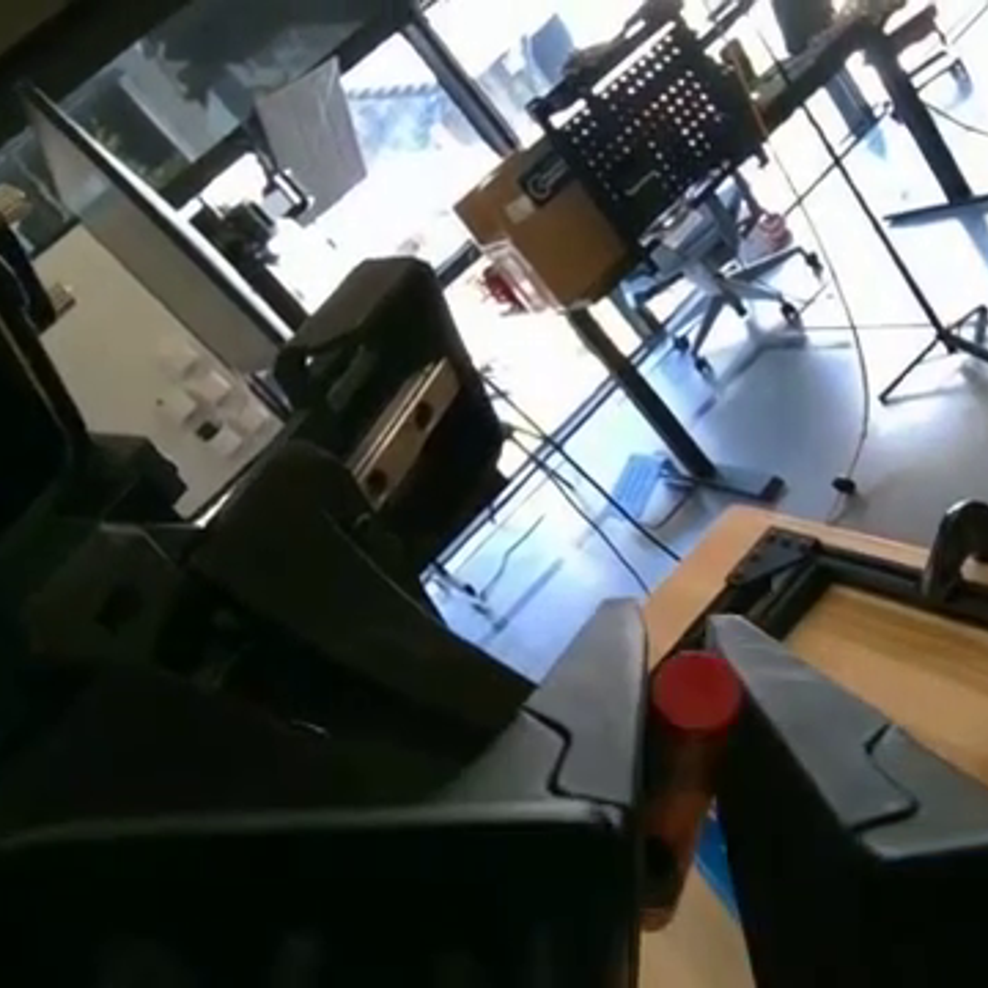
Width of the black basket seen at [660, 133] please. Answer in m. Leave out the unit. 0.410
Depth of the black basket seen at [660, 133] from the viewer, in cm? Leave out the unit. 205.2
